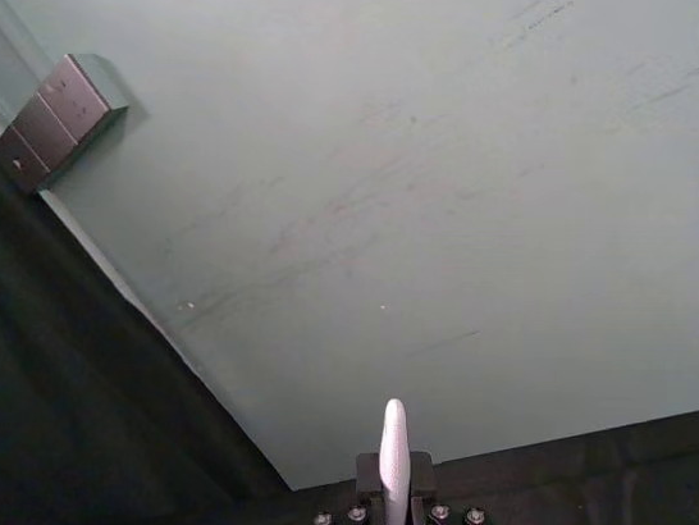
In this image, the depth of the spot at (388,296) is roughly 73.6 centimeters.
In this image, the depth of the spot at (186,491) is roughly 91.7 centimeters.
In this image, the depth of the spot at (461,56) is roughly 56.5 centimeters.
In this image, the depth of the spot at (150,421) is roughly 90.3 centimeters.
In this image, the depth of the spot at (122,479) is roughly 86.8 centimeters.
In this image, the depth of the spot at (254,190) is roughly 73.1 centimeters.
